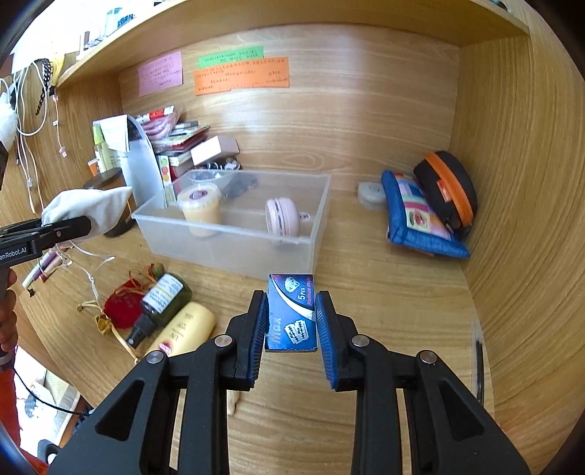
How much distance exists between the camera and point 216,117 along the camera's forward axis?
16.18 inches

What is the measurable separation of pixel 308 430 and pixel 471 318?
0.233 metres

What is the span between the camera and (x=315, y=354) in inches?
7.67

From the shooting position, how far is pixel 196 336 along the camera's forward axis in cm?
18.6

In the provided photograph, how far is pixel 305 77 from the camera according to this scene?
0.328 m

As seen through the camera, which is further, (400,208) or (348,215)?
(348,215)

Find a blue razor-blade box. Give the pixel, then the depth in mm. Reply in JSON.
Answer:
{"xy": [291, 314], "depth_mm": 110}

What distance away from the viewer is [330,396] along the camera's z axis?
16.1cm

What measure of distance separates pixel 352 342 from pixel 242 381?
0.134ft

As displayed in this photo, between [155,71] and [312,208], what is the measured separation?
49.5cm

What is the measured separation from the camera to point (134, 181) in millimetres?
405

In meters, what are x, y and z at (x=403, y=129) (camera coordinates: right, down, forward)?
(0.211, -0.210, 0.340)

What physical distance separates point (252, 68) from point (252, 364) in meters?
0.460

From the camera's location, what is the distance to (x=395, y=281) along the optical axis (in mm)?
262

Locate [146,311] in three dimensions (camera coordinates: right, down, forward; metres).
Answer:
(-0.146, 0.070, 0.190)

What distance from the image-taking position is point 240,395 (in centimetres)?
16.2

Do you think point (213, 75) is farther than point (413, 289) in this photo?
Yes

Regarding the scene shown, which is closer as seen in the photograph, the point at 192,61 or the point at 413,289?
the point at 413,289
